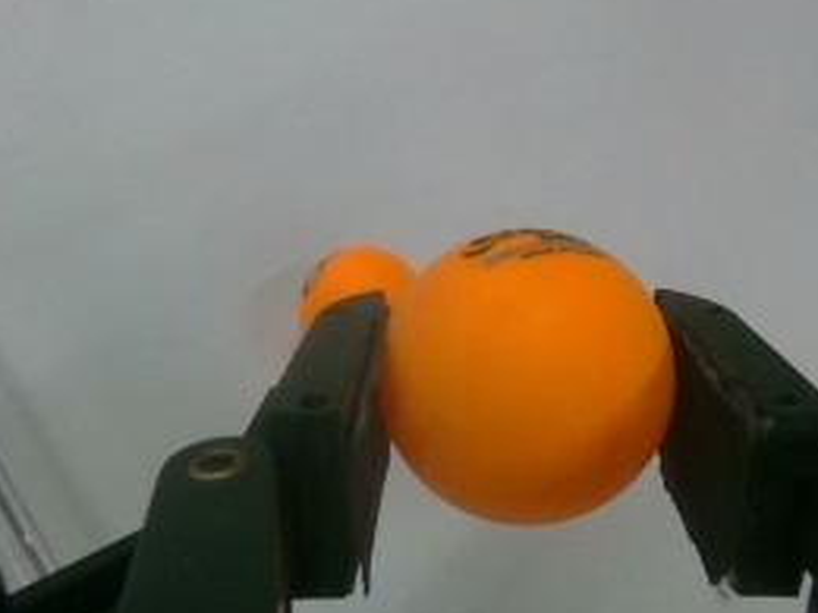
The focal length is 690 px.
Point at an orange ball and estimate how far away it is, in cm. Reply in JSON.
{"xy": [363, 268], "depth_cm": 20.4}
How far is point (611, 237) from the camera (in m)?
0.275
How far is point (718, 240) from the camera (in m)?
0.285
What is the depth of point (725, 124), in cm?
32.0
